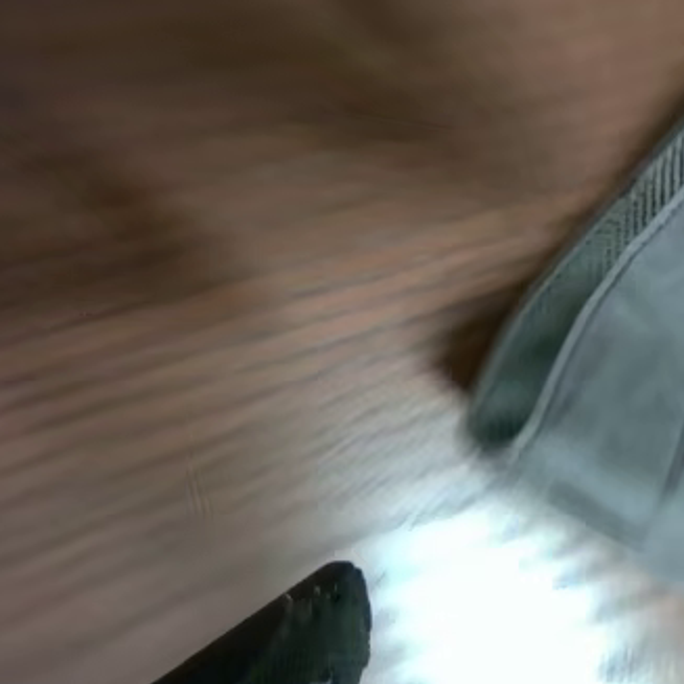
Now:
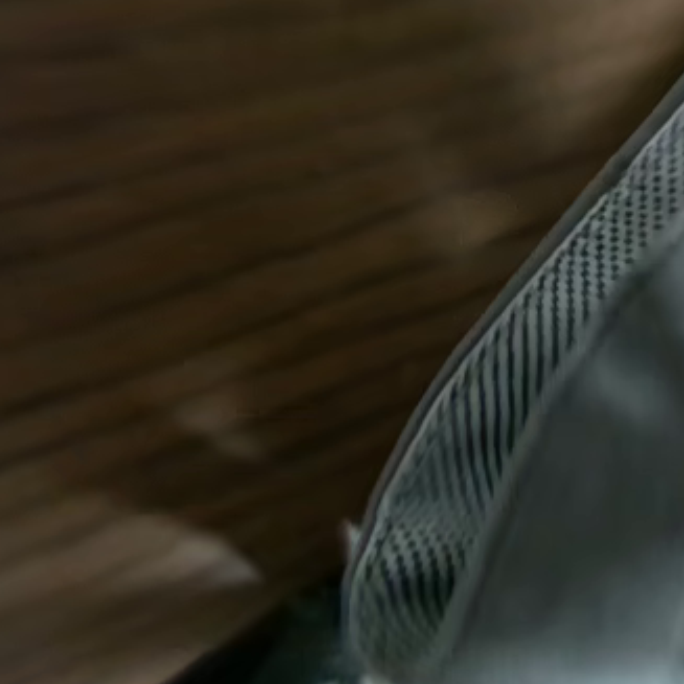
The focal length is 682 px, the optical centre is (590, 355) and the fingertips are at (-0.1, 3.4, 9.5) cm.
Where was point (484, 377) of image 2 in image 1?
[548, 305]
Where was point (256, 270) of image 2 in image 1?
[423, 230]
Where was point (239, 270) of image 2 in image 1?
[414, 230]
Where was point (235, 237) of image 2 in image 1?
[413, 211]
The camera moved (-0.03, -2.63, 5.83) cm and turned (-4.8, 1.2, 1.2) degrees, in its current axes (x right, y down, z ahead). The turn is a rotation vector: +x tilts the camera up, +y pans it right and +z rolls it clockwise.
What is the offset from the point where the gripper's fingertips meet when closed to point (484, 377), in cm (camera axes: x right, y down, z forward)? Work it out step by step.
In image 1: (548, 305)
Lens distortion: small
Corrected for the turn = (548, 305) rotated by (4.8, -1.2, -1.2) degrees = (532, 248)
Disparity in y = 248 - 377 = -129 px
Pixels from centre = 248 - 355 = -107 px
Depth = (focal length · move down - pixels from centre · move ahead) / disparity = (682 · (-2.63) - (-107) · 5.83) / (-129) = (-1793.66 - (-623.81)) / (-129) = -1169.85 / (-129) = 9.1 cm
Right of the camera = (x - centre x) · depth / focal length = (484 - 590) · 9.1 / 682 = -1.4 cm
Down from the camera = (y - centre y) · depth / focal length = (377 - 355) · 9.1 / 682 = 0.3 cm
Offset = (right, down, depth) - fingertips = (-1.4, 0.3, 9.1) - (-0.1, 3.4, 9.5) = (-1.3, -3.1, -0.4) cm
If I closed now, would that point be between the fingertips? no
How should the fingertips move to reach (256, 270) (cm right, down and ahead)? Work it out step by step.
In image 1: (423, 230)
Lens distortion: small
Corrected for the turn = (423, 230) rotated by (4.8, -1.2, -1.2) degrees = (401, 173)
Disparity in x = 401 - 256 = 145 px
Pixels from centre = 401 - 590 = -189 px
Depth = (focal length · move right - pixels from centre · move ahead) / disparity = (682 · (-0.03) - (-189) · 5.83) / 145 = (-20.46 - (-1101.87)) / 145 = 1081.41 / 145 = 7.5 cm
Right of the camera = (x - centre x) · depth / focal length = (256 - 590) · 7.5 / 682 = -3.7 cm
Down from the camera = (y - centre y) · depth / focal length = (270 - 355) · 7.5 / 682 = -0.9 cm
Offset = (right, down, depth) - fingertips = (-3.7, -0.9, 7.5) - (-0.1, 3.4, 9.5) = (-3.6, -4.3, -2.0) cm
If I closed now, would that point be between the fingertips? no
